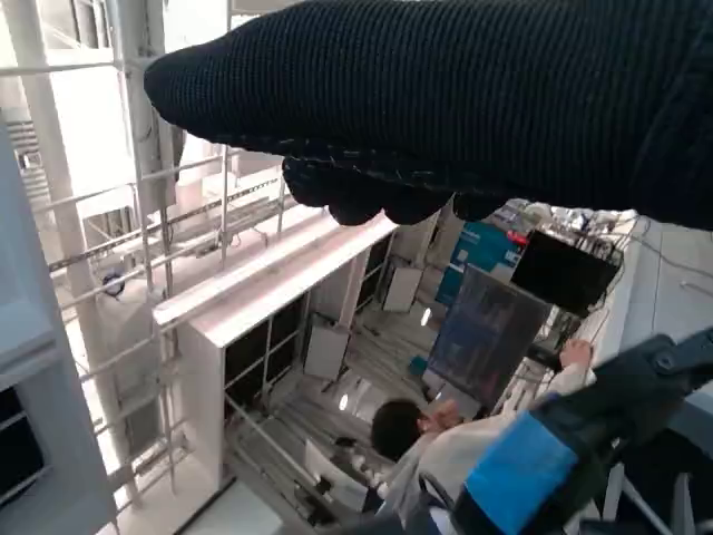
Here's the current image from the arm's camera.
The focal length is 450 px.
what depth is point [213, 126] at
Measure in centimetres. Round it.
~8 cm.
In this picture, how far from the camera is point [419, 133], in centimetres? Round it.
~6 cm.
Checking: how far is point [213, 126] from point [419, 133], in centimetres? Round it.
~4 cm.
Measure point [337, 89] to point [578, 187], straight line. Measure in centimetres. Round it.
~4 cm.
